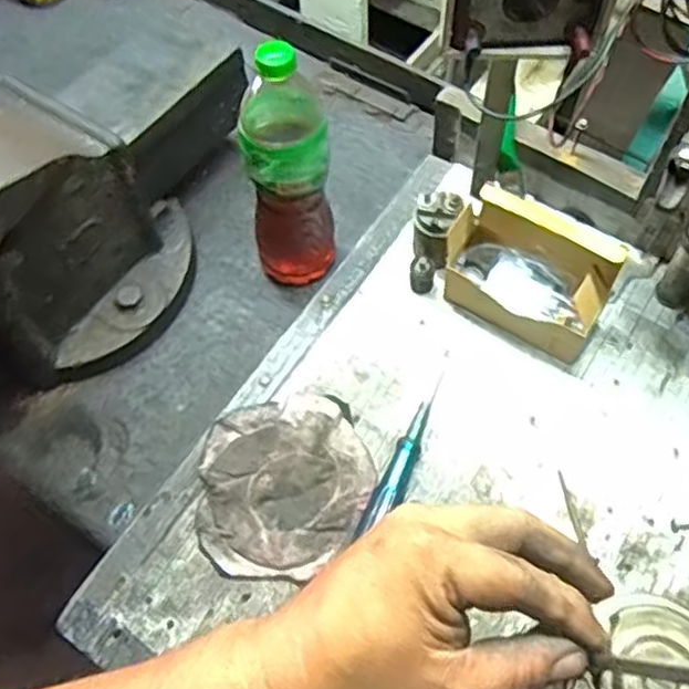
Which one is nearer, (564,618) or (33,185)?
(564,618)

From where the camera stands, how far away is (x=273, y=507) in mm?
651

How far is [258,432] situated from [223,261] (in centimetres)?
22.3

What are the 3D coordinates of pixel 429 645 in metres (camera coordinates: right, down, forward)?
(0.034, 0.117, 0.312)

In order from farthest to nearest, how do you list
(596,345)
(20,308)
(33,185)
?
(596,345), (20,308), (33,185)

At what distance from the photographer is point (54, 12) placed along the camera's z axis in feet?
3.35

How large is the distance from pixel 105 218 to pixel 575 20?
0.43 metres

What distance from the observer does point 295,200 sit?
68.3cm

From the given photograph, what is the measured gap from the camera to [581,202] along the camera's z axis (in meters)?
0.77

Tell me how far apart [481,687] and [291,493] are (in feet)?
1.17

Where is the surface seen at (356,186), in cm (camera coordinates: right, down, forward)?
(1.4, -18.3, 86.9)

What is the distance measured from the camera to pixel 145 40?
2.515ft

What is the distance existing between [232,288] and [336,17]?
481mm

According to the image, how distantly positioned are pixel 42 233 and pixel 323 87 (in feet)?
1.43

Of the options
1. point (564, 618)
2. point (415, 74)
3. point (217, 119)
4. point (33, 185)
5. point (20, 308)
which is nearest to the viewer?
point (564, 618)

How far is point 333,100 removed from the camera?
92.1cm

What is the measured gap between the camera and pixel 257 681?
1.074 feet

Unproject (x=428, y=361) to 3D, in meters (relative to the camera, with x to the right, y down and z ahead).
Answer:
(0.078, 0.014, 0.712)

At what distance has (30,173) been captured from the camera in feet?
1.85

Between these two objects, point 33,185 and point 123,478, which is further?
point 123,478

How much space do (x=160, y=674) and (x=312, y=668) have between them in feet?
0.24

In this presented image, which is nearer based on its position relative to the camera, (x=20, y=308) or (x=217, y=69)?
(x=20, y=308)

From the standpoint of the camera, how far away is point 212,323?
30.80 inches
